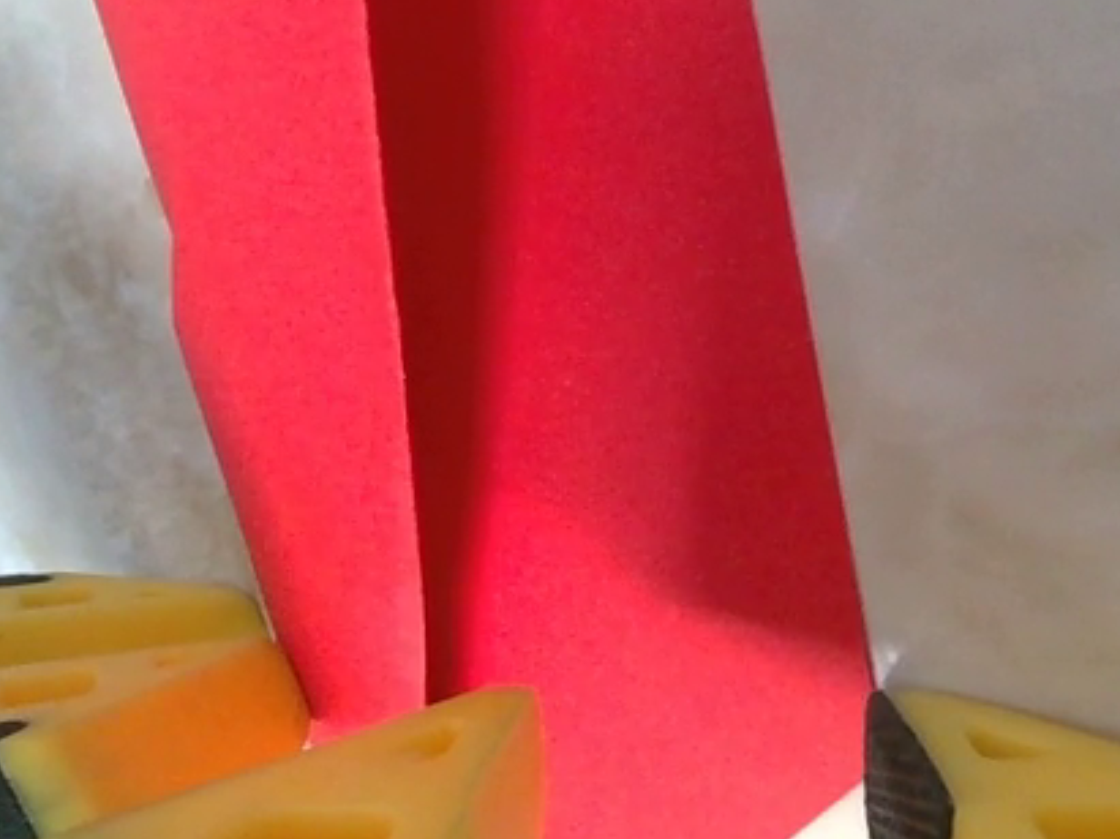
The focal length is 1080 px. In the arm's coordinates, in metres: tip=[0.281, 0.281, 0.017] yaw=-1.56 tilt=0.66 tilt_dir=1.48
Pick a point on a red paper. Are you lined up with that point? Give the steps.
Red paper: pixel (633, 527)
Where the gripper would land if lowered vertically: (767, 689)
Gap right in the picture ≈ -0.016 m
Gap up in the picture ≈ 0.012 m
Picture right, in the arm's axes = (cos(yaw), sin(yaw)) = (cos(-1.56), sin(-1.56)) = (0.011, -1.000)
Picture up, in the arm's axes = (-sin(yaw), cos(yaw)) = (1.000, 0.011)
Move = gap right · picture right + gap up · picture up = -0.016 · (0.011, -1.000) + 0.012 · (1.000, 0.011) = (0.012, 0.016) m
Target = tip + move = (0.281, 0.281) + (0.012, 0.016) = (0.293, 0.297) m
Length of the move = √(0.012² + 0.016²) = 0.02000 m
Lined up (within 0.02 m)? 0.02000 ≥ 0.02, so no
